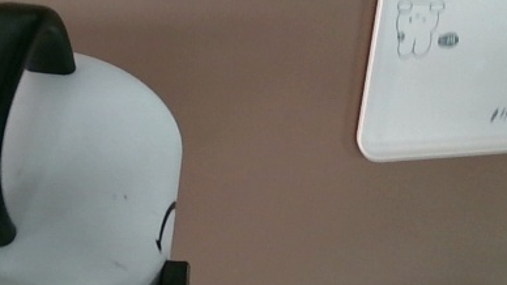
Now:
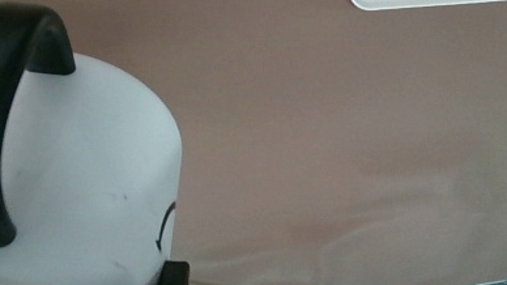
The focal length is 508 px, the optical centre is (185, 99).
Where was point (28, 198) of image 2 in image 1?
moved
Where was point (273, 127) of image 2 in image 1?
[290, 273]
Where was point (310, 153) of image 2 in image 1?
out of view
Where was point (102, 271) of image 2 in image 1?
moved
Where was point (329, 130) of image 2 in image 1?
[345, 275]
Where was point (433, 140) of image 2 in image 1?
out of view
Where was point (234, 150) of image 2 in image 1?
out of view
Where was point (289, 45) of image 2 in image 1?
[305, 192]
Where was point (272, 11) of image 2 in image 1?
[289, 160]
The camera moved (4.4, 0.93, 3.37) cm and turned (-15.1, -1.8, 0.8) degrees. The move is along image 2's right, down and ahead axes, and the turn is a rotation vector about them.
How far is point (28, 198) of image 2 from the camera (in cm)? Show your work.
In image 1: it moved, so can't triangulate
Depth: about 13.0 cm
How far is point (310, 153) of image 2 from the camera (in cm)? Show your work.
In image 1: out of view, so can't triangulate
Depth: about 66.1 cm
